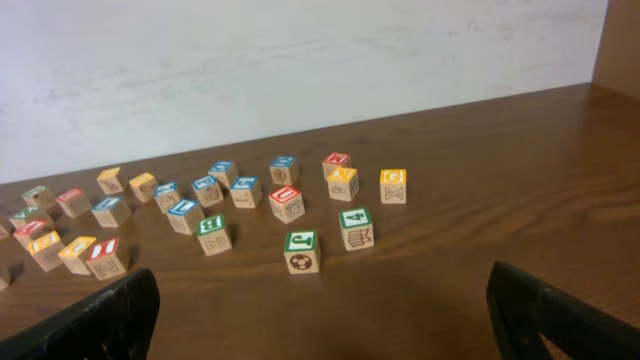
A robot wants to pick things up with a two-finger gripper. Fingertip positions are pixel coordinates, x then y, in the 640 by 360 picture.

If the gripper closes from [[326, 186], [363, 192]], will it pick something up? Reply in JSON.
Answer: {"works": true}

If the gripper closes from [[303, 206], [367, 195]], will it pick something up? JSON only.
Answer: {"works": false, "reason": "slips"}

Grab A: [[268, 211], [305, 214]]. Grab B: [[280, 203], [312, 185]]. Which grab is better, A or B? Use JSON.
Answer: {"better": "A", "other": "finger_hits_object"}

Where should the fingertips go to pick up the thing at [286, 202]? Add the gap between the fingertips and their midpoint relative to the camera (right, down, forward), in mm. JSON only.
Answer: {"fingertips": [[270, 220], [305, 199]], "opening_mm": 53, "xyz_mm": [-35, 39, 401]}

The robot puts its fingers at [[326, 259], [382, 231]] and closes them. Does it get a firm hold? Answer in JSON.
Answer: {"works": false, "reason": "finger_hits_object"}

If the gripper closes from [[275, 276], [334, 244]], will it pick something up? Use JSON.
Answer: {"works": true}

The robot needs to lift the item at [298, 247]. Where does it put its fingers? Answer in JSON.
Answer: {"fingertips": [[280, 259], [331, 255]]}

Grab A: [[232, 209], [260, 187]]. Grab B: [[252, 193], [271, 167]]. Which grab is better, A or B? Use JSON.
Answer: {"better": "A", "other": "finger_hits_object"}

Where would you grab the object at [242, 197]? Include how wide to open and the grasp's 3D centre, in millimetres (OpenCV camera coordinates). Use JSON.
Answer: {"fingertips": [[221, 201], [276, 198]], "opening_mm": 78, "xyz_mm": [-91, 29, 435]}

